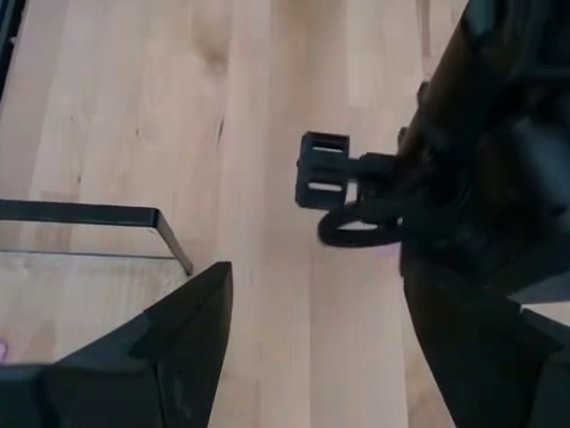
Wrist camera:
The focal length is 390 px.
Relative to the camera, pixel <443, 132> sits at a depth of 0.18 m.
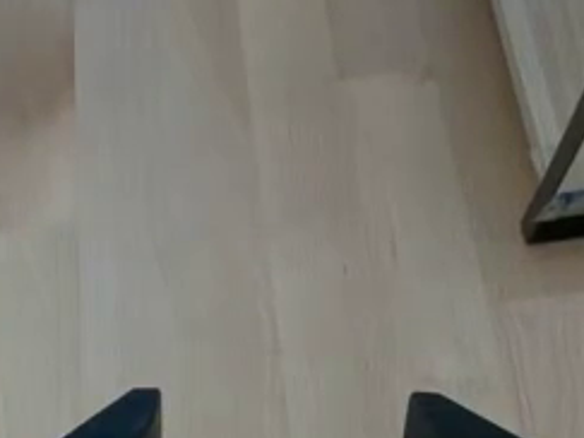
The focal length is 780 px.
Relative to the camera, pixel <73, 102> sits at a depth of 0.42 m.
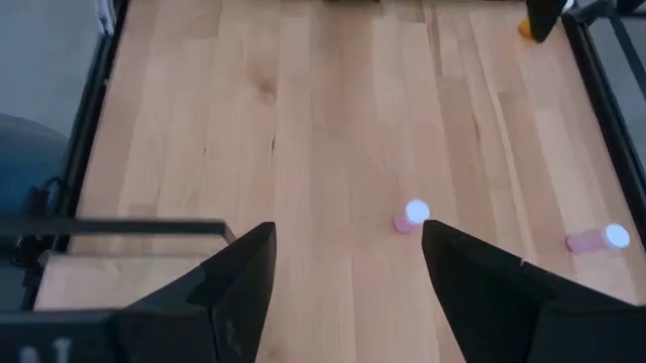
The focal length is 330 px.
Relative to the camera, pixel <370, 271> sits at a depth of 0.39 m.
